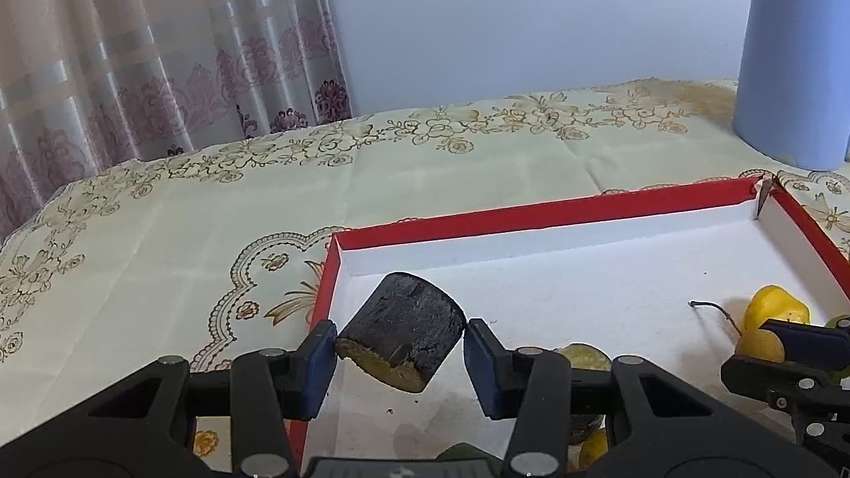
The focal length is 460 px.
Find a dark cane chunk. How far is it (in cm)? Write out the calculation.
Location: (405, 328)
Endpoints: (371, 375), (434, 286)
Apparent span = √((434 - 371)² + (375 - 286)²) = 109 px
Real span ≈ 3.5 cm
Distance = focal length · real span / apparent span = 460 · 3.5 / 109 = 14.8 cm
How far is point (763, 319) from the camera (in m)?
0.184
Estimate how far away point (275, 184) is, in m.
0.442
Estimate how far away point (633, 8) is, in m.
0.878
